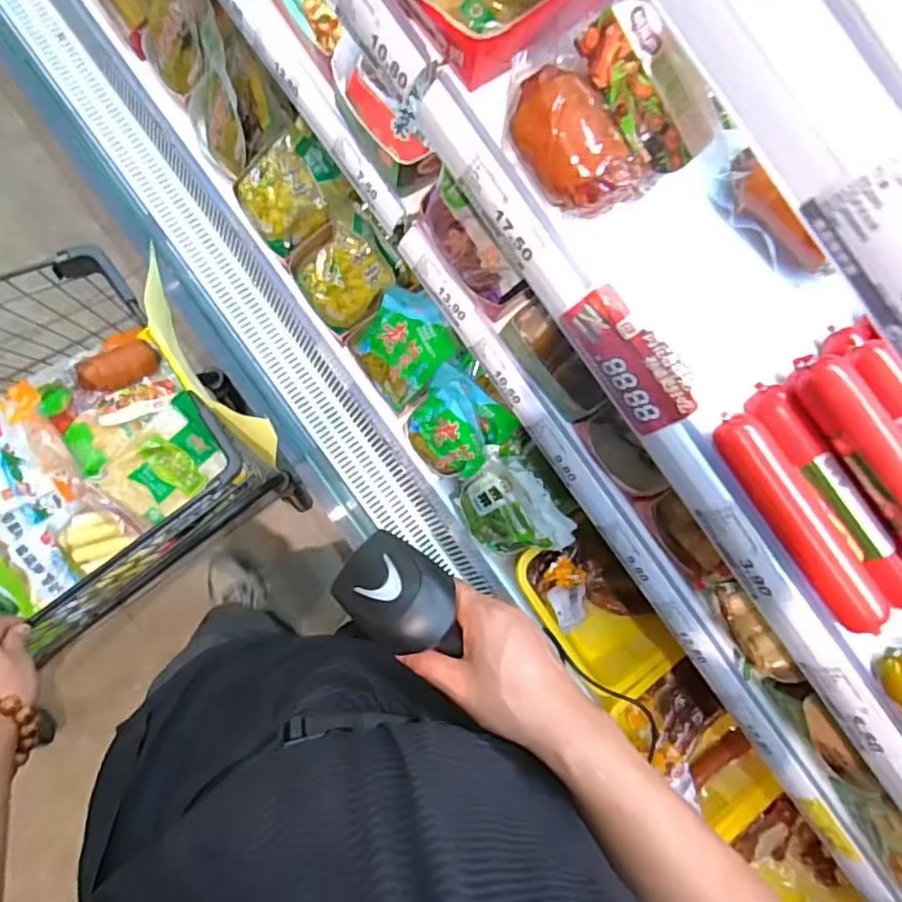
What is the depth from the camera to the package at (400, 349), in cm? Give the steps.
Edge pixels: (368, 377), (438, 307)
Physical size across the line of sight ≈ 15.7 cm
Size in the image = √((438 - 368)² + (377 - 307)²) = 99 px
Focal length ≈ 600 px
Distance = focal length · physical size / size in the image = 600 · 15.7 / 99 = 95.2 cm
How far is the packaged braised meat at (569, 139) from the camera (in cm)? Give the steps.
Edge pixels: (527, 77), (610, 206)
Physical size across the line of sight ≈ 10.8 cm
Size in the image = √((610 - 527)² + (206 - 77)²) = 153 px
Distance = focal length · physical size / size in the image = 600 · 10.8 / 153 = 42.4 cm
